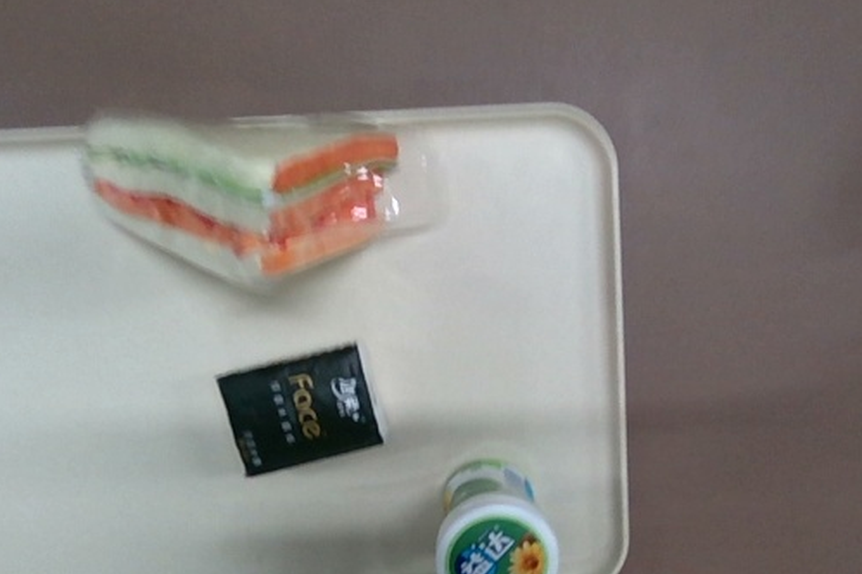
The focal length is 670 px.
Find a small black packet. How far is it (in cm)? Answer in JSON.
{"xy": [299, 408], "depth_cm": 33.2}
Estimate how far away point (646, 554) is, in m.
0.39
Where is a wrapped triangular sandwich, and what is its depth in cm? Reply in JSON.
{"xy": [254, 185], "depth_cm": 24.6}
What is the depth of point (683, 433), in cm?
37.8
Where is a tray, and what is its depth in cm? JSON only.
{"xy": [40, 536], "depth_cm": 36.3}
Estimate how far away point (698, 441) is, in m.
0.38
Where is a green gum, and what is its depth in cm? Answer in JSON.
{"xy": [496, 552], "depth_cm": 29.3}
